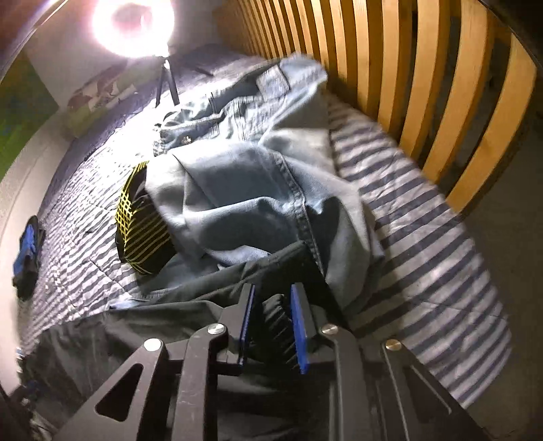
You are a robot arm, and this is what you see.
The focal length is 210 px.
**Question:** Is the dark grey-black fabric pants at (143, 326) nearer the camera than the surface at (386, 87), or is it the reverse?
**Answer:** dark grey-black fabric pants at (143, 326)

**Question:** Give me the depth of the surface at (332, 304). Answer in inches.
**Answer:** 5.2

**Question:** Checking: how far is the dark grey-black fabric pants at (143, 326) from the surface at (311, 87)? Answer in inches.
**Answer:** 14.7

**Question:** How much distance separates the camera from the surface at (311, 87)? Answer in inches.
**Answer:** 10.2

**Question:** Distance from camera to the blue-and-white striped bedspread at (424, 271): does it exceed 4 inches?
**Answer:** Yep.

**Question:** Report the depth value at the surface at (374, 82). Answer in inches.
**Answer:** 8.9

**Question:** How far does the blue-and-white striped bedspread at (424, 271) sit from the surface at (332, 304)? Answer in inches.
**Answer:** 4.3

